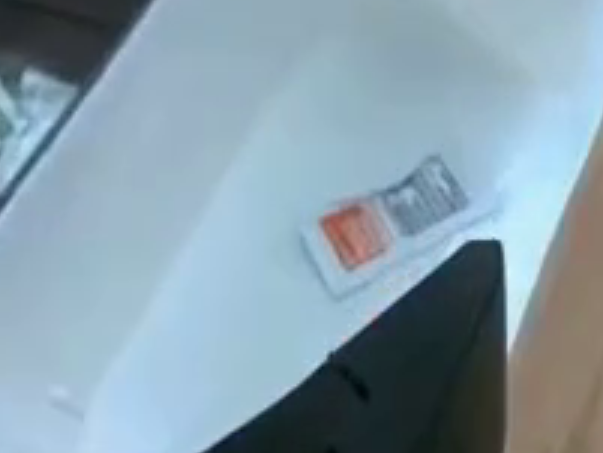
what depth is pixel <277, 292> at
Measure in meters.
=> About 0.338 m
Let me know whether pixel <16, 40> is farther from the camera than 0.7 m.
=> No
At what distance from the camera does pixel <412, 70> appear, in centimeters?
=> About 36.1 cm
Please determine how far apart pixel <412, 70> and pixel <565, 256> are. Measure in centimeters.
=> About 9.2 cm
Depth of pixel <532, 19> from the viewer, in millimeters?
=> About 321 mm
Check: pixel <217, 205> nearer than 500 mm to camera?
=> Yes
